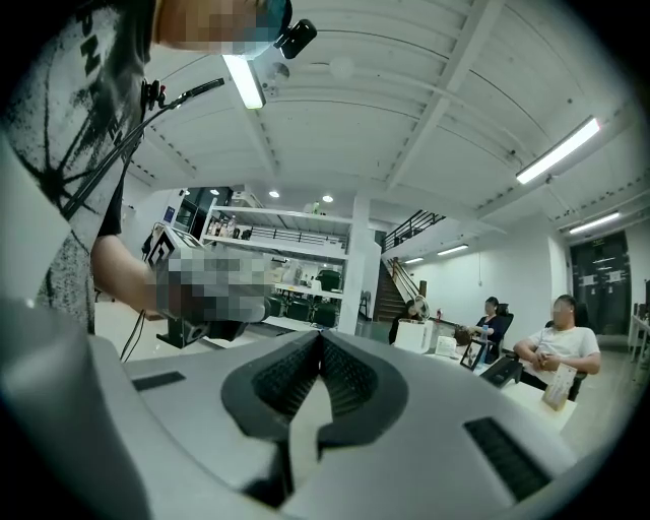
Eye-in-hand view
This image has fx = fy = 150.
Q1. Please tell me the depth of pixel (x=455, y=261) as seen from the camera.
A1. 4.054 m

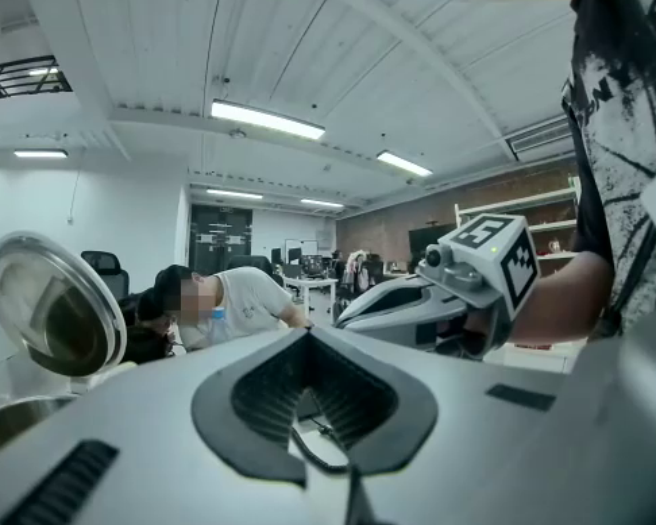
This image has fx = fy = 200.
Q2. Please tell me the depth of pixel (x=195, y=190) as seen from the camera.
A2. 3.710 m

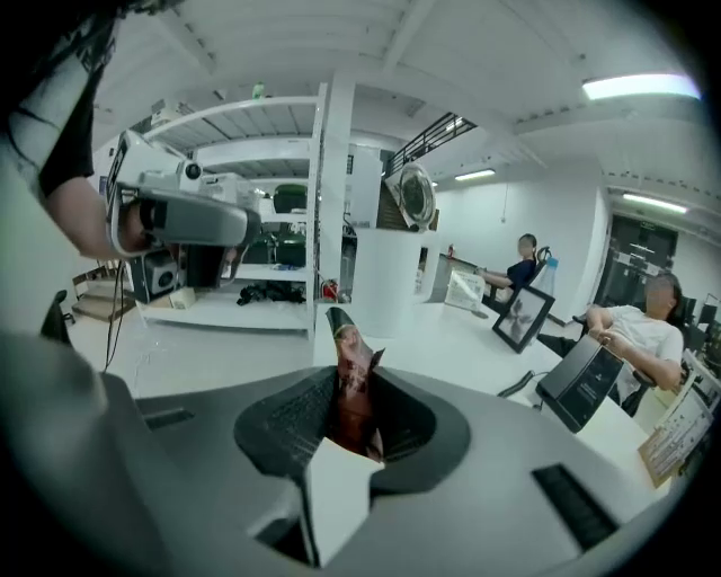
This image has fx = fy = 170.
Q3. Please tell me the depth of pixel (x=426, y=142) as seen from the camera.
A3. 3.937 m

